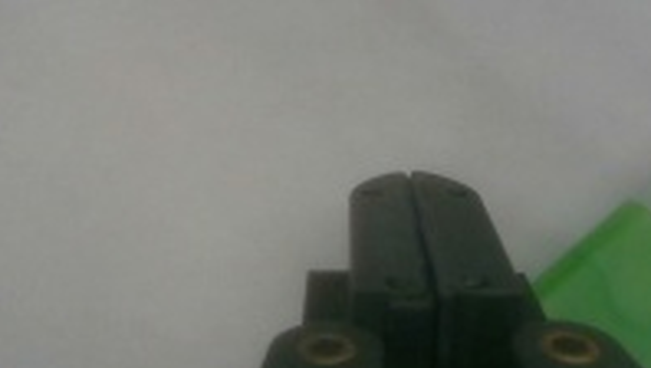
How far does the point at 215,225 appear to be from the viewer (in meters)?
0.128

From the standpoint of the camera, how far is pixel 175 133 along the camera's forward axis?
136 mm

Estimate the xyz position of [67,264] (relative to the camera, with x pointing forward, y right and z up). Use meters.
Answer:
(0.128, -0.046, -0.014)

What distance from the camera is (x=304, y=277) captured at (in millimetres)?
123

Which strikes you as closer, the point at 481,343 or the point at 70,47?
the point at 481,343

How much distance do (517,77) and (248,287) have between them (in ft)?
0.210

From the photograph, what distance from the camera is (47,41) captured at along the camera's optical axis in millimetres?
147

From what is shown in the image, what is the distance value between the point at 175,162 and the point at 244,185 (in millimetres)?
14

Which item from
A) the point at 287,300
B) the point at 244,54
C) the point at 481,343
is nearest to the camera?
the point at 481,343

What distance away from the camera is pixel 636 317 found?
0.329ft

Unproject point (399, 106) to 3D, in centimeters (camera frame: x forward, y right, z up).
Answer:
(13.5, 1.4, 1.5)

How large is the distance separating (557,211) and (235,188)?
0.189 feet

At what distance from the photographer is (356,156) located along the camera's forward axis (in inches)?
5.17

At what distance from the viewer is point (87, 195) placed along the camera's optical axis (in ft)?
0.436

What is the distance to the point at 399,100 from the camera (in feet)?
0.443

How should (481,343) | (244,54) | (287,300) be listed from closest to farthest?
(481,343) → (287,300) → (244,54)

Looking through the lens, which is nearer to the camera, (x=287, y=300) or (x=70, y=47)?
(x=287, y=300)

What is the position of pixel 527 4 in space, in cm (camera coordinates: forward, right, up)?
(14.1, 4.0, 3.6)

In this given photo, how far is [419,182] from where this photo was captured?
10.1 cm

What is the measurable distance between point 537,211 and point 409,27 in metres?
0.045

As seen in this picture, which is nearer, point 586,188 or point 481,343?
point 481,343

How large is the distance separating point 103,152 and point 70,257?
21 millimetres
